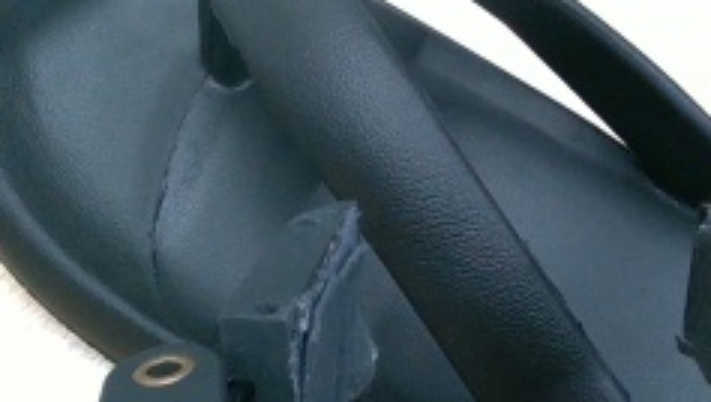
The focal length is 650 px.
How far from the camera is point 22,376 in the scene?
5.83 inches

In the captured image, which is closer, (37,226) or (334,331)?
(334,331)

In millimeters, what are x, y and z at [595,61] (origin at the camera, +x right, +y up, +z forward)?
(57, 33, 150)

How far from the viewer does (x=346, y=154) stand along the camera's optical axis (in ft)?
0.39

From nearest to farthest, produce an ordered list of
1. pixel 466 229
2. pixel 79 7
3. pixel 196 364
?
pixel 196 364
pixel 466 229
pixel 79 7

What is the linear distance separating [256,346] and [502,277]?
0.175 feet

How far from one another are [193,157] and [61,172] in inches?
1.07

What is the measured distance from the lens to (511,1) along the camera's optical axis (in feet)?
0.48

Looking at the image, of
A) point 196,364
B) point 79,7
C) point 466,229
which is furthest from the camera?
point 79,7

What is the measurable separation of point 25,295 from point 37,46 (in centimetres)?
5.8

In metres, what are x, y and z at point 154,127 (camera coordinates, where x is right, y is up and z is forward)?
(-0.046, 0.017, 0.162)

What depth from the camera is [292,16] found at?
4.95 inches

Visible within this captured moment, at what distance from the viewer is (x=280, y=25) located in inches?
4.96

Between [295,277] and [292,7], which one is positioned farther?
[292,7]

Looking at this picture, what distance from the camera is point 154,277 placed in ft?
0.47

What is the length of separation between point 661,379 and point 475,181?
0.07 meters

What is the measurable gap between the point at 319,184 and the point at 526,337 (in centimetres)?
6.7

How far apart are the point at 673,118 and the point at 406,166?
0.259ft

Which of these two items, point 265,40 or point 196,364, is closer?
point 196,364

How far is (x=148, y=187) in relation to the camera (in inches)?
6.06

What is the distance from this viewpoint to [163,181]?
0.15m

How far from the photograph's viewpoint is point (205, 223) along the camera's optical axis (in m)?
0.15

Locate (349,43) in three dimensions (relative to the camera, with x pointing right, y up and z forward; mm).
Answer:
(-1, 28, 121)
